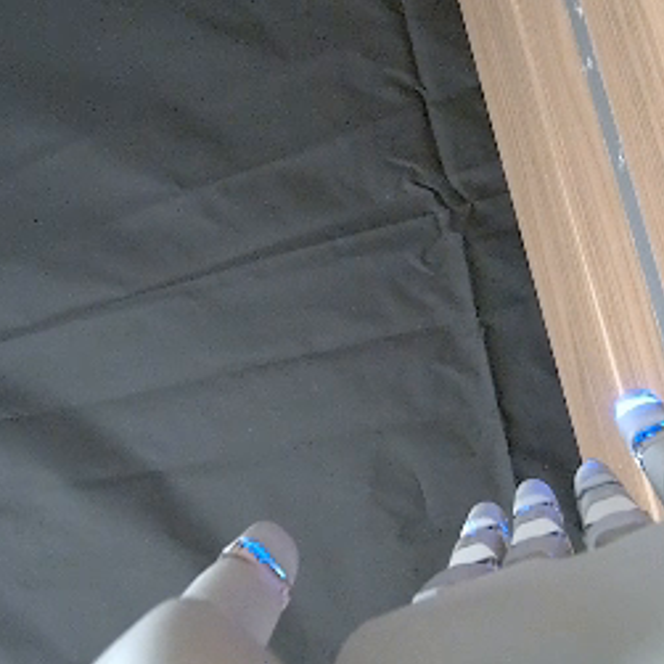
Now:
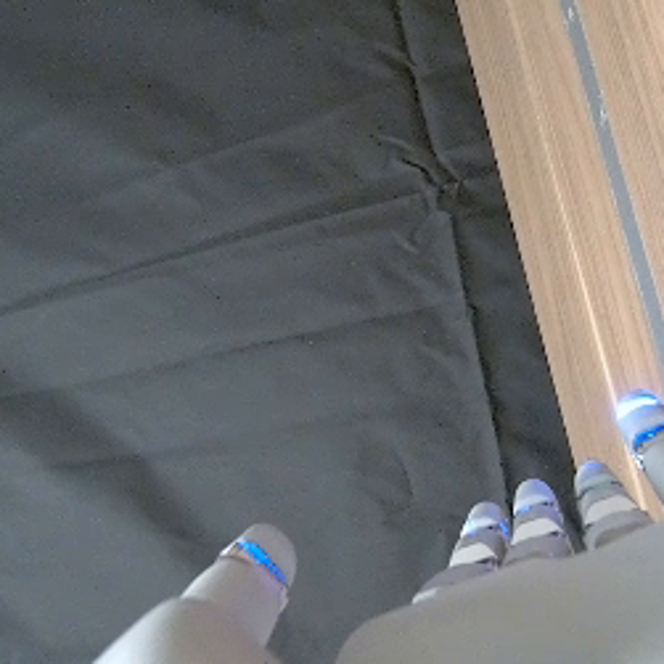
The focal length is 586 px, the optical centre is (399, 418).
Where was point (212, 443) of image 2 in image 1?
[230, 459]
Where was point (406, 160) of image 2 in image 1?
[417, 182]
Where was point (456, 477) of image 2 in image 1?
[469, 490]
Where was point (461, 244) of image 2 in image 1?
[472, 263]
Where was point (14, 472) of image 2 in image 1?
[35, 489]
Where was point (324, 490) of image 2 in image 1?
[339, 505]
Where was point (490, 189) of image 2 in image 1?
[501, 209]
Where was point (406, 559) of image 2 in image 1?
[418, 569]
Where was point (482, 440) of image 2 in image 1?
[495, 454]
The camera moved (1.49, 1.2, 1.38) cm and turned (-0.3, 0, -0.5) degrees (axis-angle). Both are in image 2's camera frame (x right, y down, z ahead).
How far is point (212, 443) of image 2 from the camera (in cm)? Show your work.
Same point in image 1: (230, 459)
Lens distortion: small
Corrected for the turn = (230, 459) rotated by (0.3, 0, 0.5) degrees = (230, 454)
Disparity in x = 230 - 212 = 18 px
Pixels from centre = 230 - 399 = -169 px
Depth = (focal length · move right - pixels from centre · move ahead) / disparity = (586 · 1.49 - (-169) · 1.38) / 18 = (873.14 - (-233.22)) / 18 = 1106.36 / 18 = 61.5 cm
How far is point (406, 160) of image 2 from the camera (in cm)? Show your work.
Same point in image 1: (417, 182)
Lens distortion: small, but non-square pixels can throw off triangulation
Estimated depth ≈ 60.1 cm
